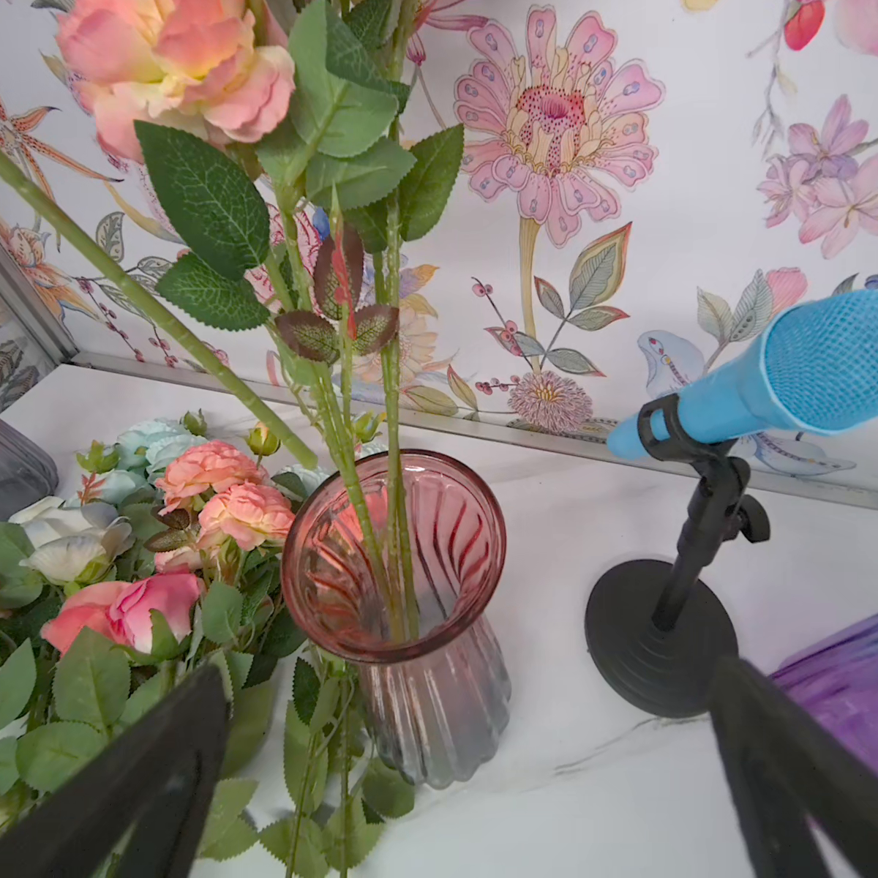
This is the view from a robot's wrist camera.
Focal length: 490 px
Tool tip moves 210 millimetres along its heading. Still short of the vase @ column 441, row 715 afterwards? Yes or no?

No.

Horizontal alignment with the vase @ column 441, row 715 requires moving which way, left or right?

Left.

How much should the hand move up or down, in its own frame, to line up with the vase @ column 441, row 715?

Down by 160 millimetres.

